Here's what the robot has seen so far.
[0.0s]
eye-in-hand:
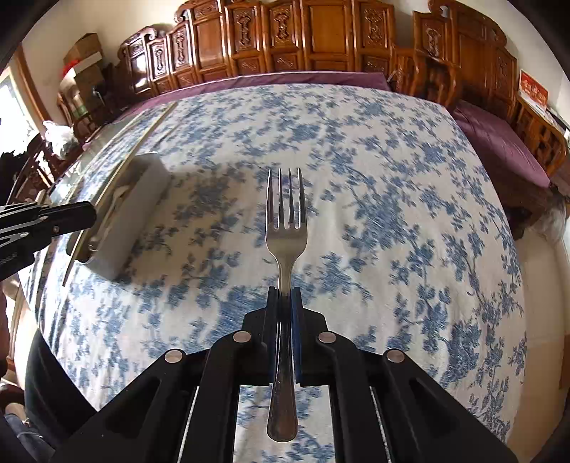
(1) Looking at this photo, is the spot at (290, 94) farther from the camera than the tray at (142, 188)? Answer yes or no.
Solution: Yes.
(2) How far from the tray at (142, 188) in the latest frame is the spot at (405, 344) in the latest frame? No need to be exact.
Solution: 37 cm.
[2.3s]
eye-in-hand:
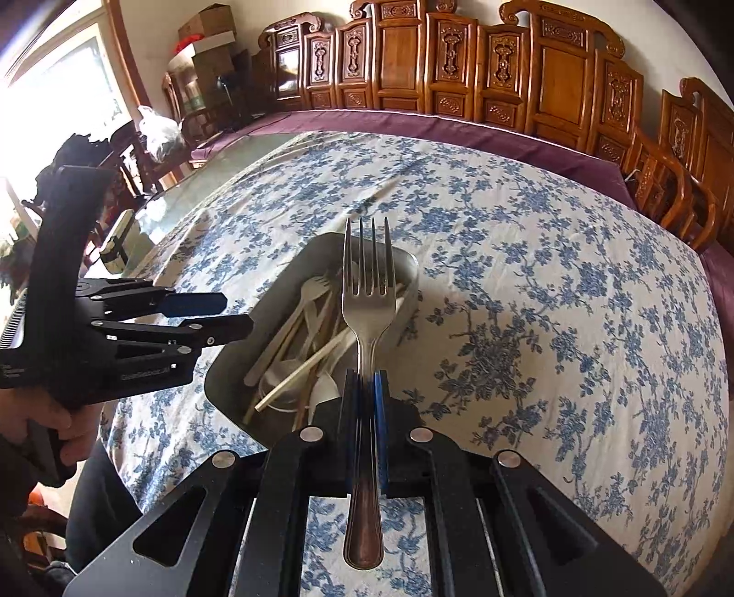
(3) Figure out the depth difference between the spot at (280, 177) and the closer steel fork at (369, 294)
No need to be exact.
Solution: 37 cm.
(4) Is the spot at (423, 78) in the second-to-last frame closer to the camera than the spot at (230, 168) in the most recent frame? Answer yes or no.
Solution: Yes.
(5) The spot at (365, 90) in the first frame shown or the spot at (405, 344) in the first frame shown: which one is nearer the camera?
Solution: The spot at (405, 344) in the first frame shown.
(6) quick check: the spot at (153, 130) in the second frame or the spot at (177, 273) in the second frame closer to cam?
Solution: The spot at (177, 273) in the second frame.
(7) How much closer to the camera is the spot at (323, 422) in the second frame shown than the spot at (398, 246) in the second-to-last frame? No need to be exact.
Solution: 12 cm.
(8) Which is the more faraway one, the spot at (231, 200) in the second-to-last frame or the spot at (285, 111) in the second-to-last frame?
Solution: The spot at (285, 111) in the second-to-last frame.
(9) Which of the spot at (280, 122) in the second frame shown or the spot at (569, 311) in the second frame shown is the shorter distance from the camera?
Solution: The spot at (569, 311) in the second frame shown.
